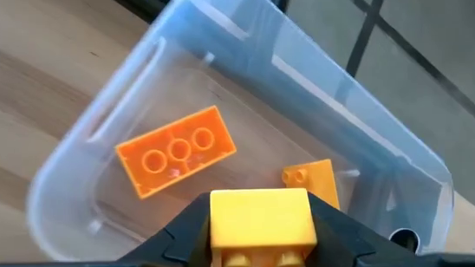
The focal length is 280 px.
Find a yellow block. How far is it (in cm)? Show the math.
Location: (263, 239)
Opposite edges: (210, 245), (316, 243)
Size in the image = sqrt((316 - 210)^2 + (245 - 243)^2) = 106 px
True size ≈ 3.1 cm
Distance = focal length * true size / size in the image = 280 * 3.1 / 106 = 8.2 cm
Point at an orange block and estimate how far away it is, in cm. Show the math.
Location: (169, 153)
Opposite edges: (127, 173), (225, 124)
Size in the image = sqrt((225 - 127)^2 + (173 - 124)^2) = 110 px
True size ≈ 6.5 cm
Distance = focal length * true size / size in the image = 280 * 6.5 / 110 = 16.5 cm
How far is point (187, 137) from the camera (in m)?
0.169
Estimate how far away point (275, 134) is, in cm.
22.5
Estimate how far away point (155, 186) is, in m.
0.161
